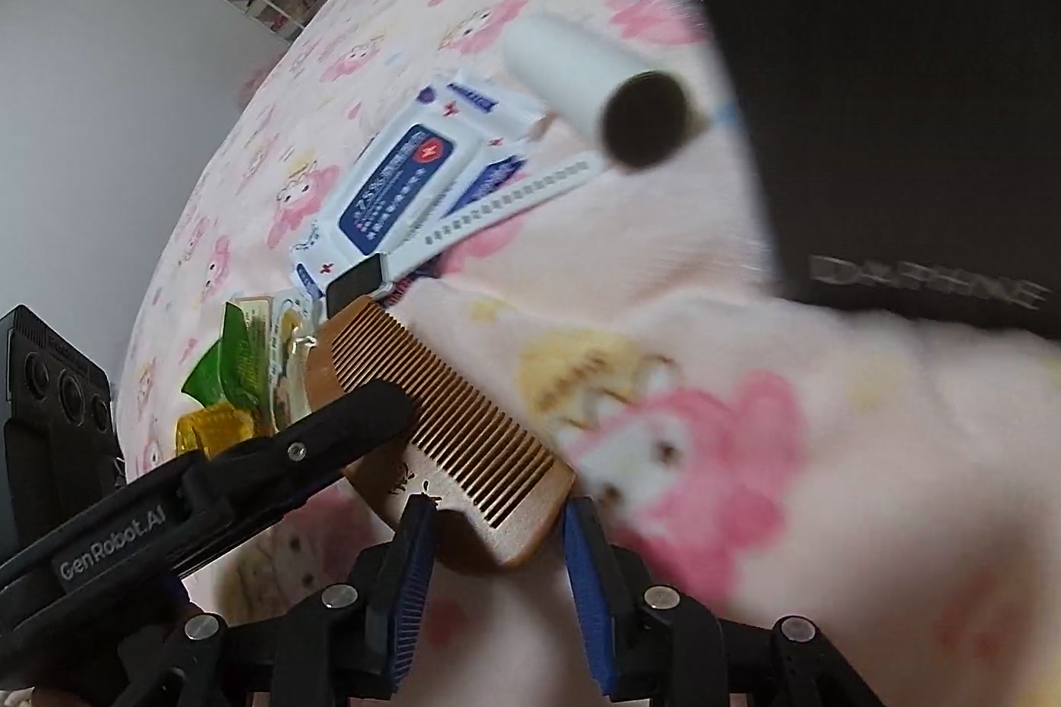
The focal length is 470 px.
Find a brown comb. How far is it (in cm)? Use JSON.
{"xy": [498, 485], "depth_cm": 12.3}
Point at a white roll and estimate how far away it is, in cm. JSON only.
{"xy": [625, 105], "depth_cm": 14.2}
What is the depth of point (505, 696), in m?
0.122
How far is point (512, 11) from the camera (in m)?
0.250
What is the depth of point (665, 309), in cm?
13.2
